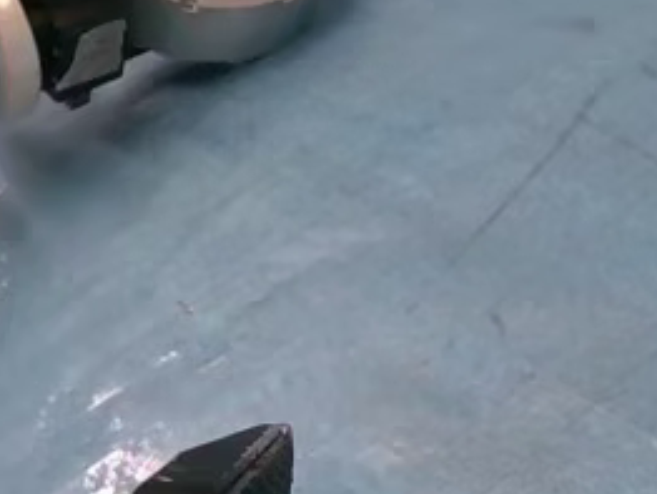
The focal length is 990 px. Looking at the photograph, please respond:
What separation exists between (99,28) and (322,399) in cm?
16.2

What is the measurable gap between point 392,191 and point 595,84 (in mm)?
59

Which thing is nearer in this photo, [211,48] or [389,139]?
[389,139]

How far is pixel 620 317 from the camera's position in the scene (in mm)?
184

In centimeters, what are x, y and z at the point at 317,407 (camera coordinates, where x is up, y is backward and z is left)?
(-3.2, -19.6, 0.2)

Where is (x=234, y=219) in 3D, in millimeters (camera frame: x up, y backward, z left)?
(7, -266, 24)

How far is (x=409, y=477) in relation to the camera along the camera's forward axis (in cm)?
17.3

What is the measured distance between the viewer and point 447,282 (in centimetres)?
21.2

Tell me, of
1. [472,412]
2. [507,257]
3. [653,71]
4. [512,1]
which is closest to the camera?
[472,412]

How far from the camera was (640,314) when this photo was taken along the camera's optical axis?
183mm

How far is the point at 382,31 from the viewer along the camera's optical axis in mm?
325

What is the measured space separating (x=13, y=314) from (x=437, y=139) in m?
0.122

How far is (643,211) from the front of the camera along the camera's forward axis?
0.206 meters

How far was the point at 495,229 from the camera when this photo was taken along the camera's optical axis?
22.1cm

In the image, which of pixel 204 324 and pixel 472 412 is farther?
pixel 204 324

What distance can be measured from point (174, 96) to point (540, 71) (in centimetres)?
13.5

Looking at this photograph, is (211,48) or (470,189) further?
(211,48)

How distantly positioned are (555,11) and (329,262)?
11.3 centimetres

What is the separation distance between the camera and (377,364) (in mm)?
200

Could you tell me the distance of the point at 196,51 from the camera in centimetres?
32.7

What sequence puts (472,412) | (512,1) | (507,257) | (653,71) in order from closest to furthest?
(472,412)
(507,257)
(653,71)
(512,1)

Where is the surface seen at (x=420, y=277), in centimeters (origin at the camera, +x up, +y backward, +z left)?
(-0.7, -21.6, -2.0)

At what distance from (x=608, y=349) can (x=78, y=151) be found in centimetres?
21.6
